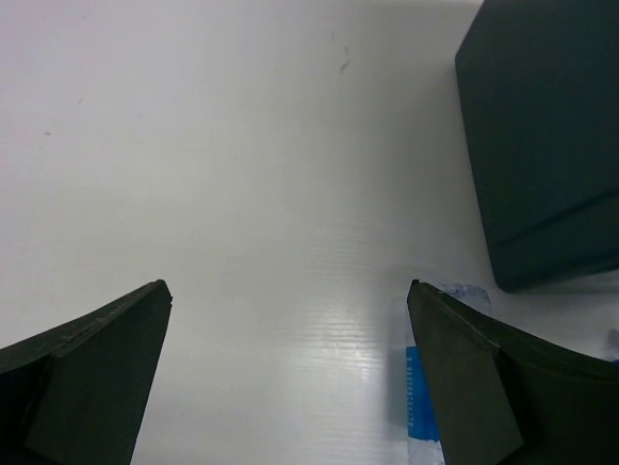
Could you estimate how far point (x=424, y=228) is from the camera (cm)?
It's 37.4 cm away.
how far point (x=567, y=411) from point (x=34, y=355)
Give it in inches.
Just about 3.7 in.
